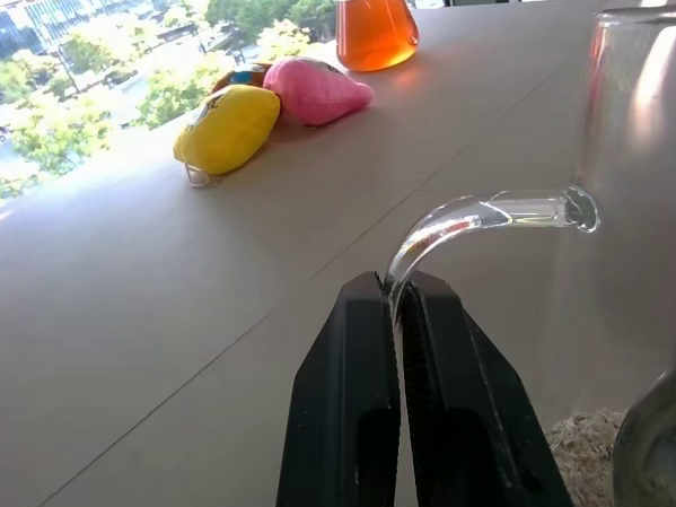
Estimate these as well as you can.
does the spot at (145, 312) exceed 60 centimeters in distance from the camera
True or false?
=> false
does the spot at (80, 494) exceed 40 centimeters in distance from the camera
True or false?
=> false
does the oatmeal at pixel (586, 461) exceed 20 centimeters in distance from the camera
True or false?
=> false
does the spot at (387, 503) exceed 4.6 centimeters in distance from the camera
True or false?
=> true
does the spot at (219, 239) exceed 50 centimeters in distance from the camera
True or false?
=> false
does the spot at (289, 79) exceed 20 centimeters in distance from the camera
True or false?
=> true
